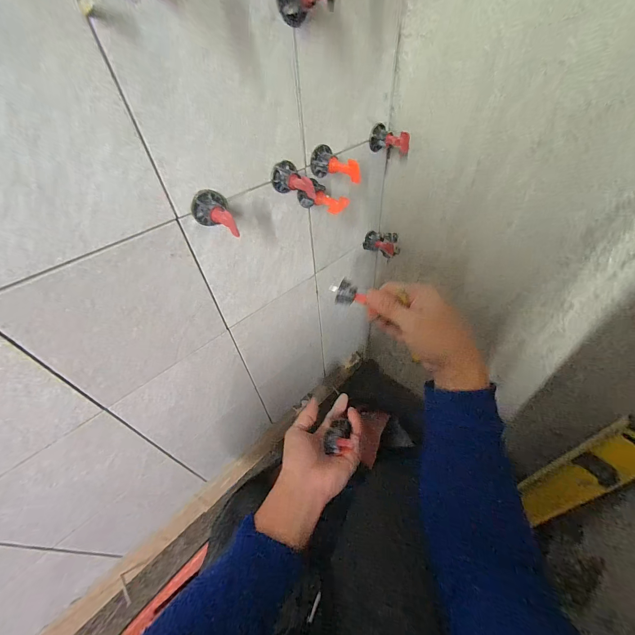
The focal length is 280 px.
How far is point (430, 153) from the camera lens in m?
0.362

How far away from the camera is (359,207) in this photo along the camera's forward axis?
0.420 metres

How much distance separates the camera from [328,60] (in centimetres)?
27.0

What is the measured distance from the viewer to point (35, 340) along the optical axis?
8.76 inches

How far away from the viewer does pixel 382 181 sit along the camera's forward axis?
0.427 metres

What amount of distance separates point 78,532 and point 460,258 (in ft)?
2.073

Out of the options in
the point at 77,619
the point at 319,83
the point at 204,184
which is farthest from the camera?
the point at 77,619

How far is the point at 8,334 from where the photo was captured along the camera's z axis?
8.21 inches

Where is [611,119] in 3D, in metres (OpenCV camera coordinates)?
(0.253, -0.170, 0.242)

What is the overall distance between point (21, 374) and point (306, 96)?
1.154 ft

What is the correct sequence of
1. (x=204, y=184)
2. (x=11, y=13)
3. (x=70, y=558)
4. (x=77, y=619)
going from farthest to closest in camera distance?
(x=77, y=619) > (x=70, y=558) > (x=204, y=184) > (x=11, y=13)

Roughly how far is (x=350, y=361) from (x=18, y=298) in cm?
57.8

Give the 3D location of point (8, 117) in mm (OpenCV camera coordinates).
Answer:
(-177, -114, 161)

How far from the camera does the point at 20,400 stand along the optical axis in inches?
9.34

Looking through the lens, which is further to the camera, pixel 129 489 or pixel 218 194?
pixel 129 489

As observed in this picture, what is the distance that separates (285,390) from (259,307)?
22.7cm

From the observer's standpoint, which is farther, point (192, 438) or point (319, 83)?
point (192, 438)

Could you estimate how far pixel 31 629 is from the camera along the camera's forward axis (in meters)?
0.391

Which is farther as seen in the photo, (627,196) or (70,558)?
(70,558)

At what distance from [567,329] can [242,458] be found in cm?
58.0

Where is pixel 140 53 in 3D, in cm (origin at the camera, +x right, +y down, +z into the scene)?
(-11.4, -17.1, 18.1)

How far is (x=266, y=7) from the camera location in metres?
0.215

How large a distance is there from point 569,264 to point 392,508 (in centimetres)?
51.8
